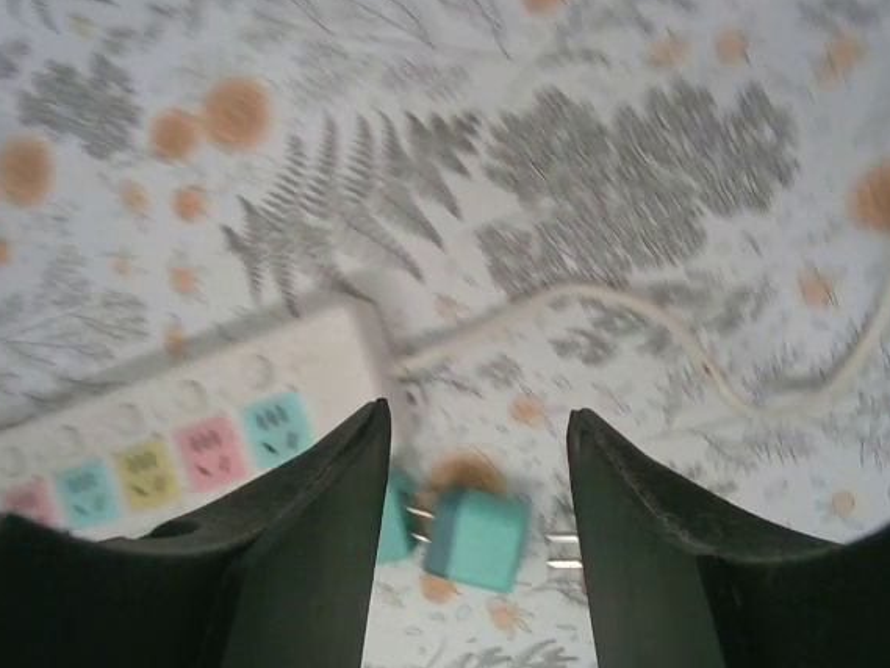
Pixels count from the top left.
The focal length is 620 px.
If the image were rotated 180 degrees in its own plane, which side of the white power strip would the teal plug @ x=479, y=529 be on, left or right?
=> left
Suppose you stand behind the camera facing the same way. Which shoulder, right or left, is the white power strip closer to?
=> left
